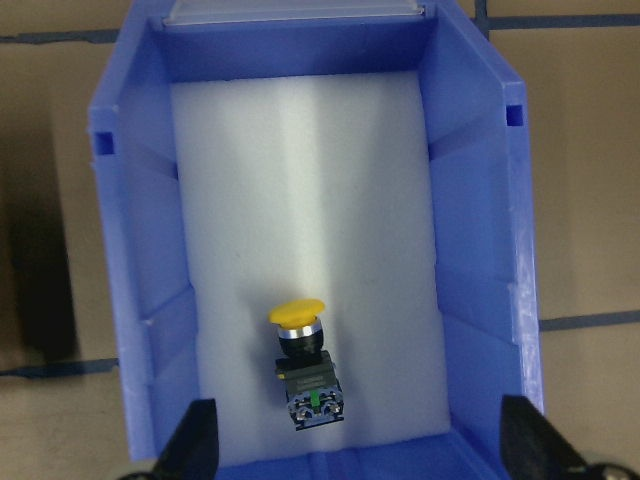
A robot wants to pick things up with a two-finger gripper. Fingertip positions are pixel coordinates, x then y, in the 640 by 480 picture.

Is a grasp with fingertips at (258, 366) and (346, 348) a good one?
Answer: Yes

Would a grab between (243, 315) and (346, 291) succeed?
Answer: Yes

